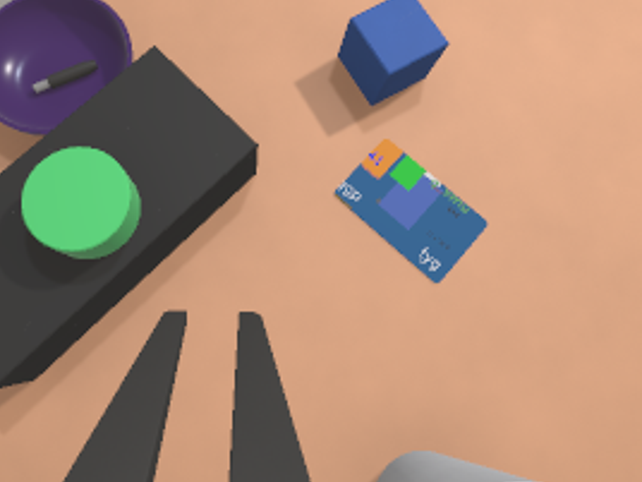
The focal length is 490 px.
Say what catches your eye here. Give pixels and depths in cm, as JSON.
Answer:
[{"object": "bowl", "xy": [44, 51], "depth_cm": 30.5}, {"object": "block", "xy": [391, 46], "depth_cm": 29.8}, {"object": "card", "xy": [410, 209], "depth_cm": 32.7}, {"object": "box", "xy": [46, 288], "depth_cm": 23.4}, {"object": "cylinder", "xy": [80, 202], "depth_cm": 22.0}]

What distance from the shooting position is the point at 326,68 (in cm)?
33.7

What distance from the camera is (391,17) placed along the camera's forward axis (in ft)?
0.990

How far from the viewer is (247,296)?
302mm

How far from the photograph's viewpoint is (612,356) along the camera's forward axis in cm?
33.0

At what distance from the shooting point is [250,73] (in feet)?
1.077

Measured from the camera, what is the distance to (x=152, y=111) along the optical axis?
25.9 centimetres

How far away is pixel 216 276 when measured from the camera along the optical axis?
11.83 inches

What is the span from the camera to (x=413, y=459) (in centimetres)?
27.9

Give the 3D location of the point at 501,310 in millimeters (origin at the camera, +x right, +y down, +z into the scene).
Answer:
(107, 41, 325)
